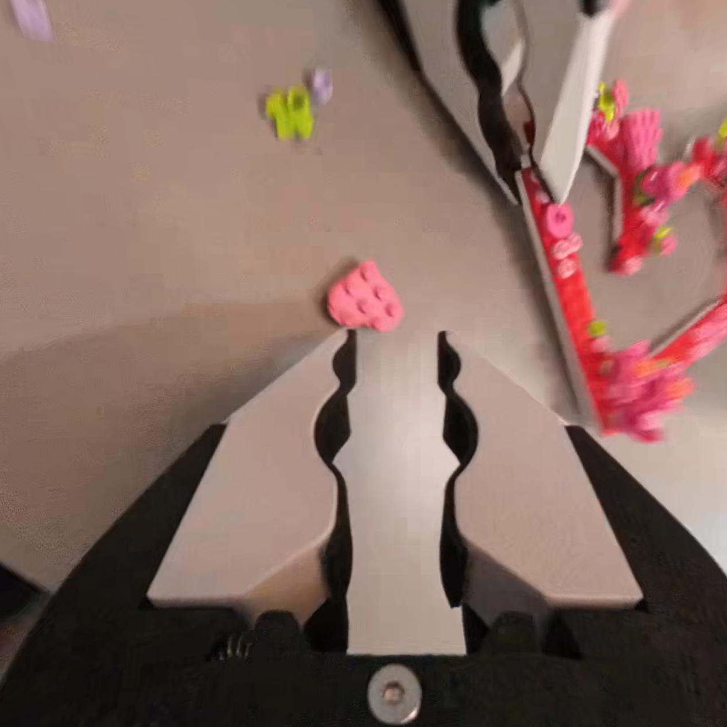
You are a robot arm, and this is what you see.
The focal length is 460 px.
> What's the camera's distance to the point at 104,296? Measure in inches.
5.6
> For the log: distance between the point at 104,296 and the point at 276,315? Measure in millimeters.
51
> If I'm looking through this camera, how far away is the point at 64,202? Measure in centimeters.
13.8
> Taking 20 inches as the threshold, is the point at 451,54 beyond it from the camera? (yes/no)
No
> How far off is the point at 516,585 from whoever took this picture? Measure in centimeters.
6.4
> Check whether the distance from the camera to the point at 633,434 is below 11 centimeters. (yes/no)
No
